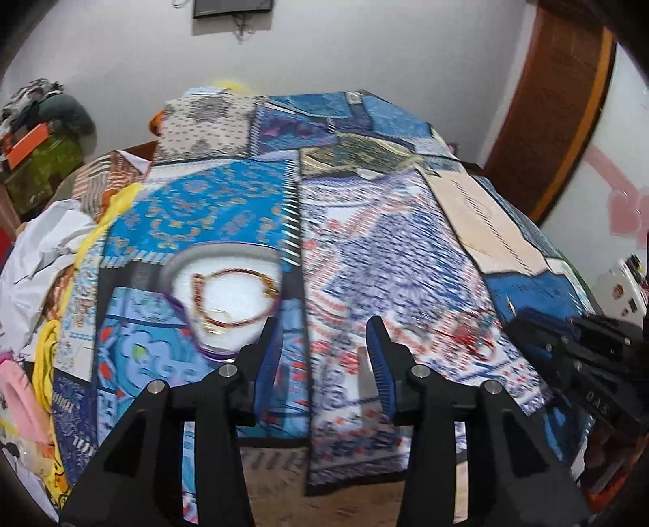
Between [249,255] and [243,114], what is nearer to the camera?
[249,255]

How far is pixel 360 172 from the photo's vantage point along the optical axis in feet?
1.103

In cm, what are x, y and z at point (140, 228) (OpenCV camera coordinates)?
(-19.5, -3.5, 20.8)

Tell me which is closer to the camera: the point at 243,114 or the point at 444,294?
the point at 444,294

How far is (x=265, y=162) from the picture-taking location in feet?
1.283

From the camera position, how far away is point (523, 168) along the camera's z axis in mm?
1345

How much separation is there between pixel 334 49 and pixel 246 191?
4.256 ft

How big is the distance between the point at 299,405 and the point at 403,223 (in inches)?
7.11

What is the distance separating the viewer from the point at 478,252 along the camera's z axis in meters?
0.219

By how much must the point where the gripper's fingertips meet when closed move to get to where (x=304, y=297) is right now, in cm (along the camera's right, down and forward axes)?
(-1.8, -0.4, 7.9)

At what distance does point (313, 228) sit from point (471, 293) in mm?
166

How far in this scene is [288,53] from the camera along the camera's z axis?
0.974 meters

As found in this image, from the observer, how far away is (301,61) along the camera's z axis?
102.7cm

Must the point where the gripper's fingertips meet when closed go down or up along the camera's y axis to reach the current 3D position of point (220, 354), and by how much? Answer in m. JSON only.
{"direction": "down", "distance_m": 0.024}

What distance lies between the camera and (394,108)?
2.176 feet

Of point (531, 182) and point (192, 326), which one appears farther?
point (531, 182)

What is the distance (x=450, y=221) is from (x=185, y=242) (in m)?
0.276

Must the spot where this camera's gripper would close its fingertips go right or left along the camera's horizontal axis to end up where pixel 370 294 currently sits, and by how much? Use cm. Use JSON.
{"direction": "right", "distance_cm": 3.3}

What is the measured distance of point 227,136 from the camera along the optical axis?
44.9 centimetres

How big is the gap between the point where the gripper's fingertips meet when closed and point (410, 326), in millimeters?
64

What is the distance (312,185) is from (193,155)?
0.317 meters

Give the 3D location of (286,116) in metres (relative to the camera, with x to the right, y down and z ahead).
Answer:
(-0.096, -0.357, 0.539)

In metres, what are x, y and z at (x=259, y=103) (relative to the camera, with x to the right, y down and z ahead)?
(-0.168, -0.404, 0.531)

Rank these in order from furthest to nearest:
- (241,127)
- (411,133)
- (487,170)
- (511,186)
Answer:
(487,170) → (511,186) → (411,133) → (241,127)

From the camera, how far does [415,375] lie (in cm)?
7.4

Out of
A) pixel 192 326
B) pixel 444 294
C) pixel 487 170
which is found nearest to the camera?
pixel 192 326

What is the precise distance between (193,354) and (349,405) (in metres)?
0.119
